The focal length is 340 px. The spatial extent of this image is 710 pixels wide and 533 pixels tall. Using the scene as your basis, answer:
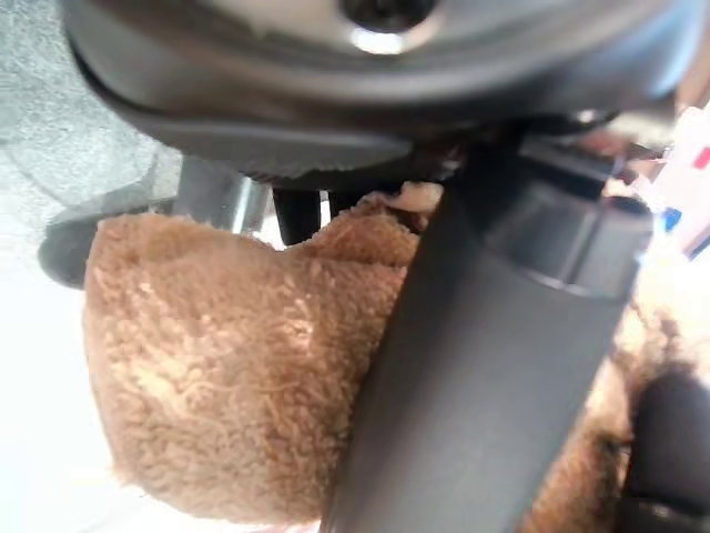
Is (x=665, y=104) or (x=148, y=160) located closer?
(x=665, y=104)

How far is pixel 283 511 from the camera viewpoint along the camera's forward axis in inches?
3.07

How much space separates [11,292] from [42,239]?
88mm

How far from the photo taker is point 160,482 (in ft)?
0.237

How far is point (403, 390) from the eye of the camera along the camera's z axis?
0.069 meters

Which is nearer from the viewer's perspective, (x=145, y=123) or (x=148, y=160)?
(x=145, y=123)

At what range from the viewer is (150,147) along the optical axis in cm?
49.8

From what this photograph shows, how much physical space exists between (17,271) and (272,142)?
23.83 inches

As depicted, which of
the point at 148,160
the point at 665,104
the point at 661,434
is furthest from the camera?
the point at 148,160

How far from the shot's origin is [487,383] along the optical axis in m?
0.061

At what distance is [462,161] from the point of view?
65mm

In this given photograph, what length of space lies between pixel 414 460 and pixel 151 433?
0.183 ft

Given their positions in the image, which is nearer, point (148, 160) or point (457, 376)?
point (457, 376)

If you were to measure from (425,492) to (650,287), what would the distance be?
79 mm

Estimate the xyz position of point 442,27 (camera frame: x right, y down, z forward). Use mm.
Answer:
(9, -33, 44)

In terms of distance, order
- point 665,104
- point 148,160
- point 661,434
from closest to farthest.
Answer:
point 665,104, point 661,434, point 148,160

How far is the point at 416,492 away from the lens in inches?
2.65

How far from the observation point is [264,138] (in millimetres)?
62

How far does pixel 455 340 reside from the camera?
0.204 ft

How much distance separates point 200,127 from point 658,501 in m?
0.130

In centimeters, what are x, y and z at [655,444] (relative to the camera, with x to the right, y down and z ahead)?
(7.3, 4.3, 8.6)

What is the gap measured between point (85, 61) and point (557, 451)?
4.22 inches

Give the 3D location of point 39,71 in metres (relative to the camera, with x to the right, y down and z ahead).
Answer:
(-0.389, -0.243, 0.379)
